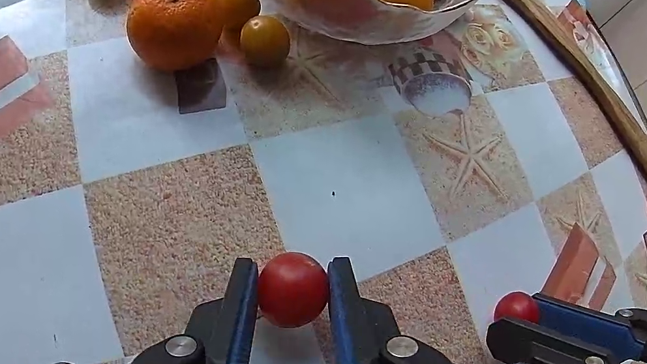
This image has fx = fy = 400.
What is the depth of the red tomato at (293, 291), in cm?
12.3
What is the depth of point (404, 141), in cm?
17.3
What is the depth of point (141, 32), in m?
0.136
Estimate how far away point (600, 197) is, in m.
0.197
